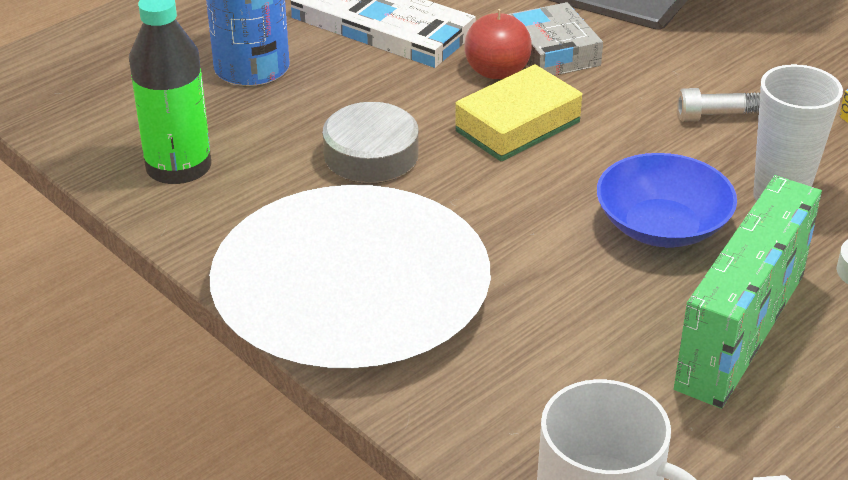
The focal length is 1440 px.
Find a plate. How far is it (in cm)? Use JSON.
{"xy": [350, 276], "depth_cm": 116.7}
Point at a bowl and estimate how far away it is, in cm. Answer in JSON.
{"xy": [666, 199], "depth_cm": 124.5}
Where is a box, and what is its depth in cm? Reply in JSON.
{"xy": [560, 39], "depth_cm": 140.2}
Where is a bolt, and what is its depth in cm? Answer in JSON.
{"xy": [714, 104], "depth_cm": 132.8}
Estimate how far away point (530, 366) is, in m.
1.092
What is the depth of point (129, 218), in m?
1.232
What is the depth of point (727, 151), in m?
1.307
